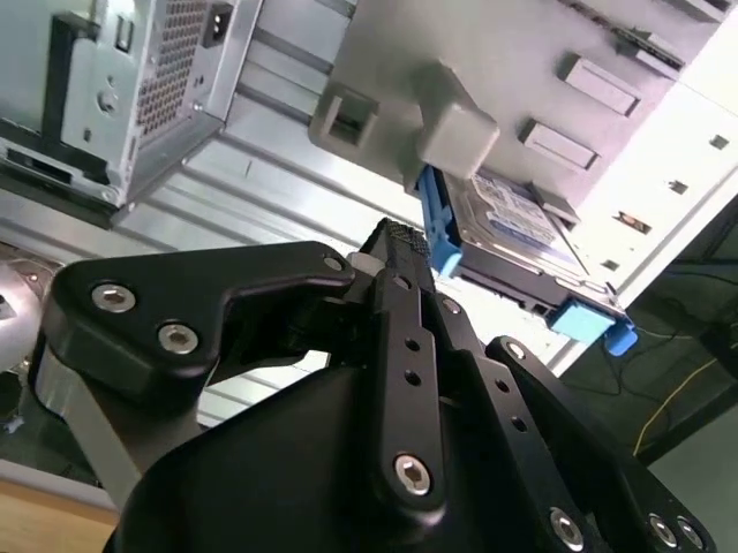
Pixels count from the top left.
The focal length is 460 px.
> How far does point (497,388) lie from the point of view of this shot in cm? Digits only.
9.2
> For the log: distance between the disk at (507,225) and point (622,462) in cm? Digits only.
18.4
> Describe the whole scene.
A black robotic gripper with several bolts reaches into an open metal computer case. A hard drive with bright plastic mounting pieces sits near the gripper's tip, and a metal unit with a perforated panel is at the upper left. A dark area with some cables shows beyond the case on the right.
> From the camera, how far is the disk at (507,225) in cm? Digits only.
26.0
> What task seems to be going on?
The gripper seems to be handling a hard drive in an open computer case.
> Estimate the distance between the camera and point (62,378). In cm, please. Digits only.
7.1
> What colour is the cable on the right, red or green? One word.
Yellow
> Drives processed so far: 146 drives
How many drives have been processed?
So far, 146 drives have been processed.
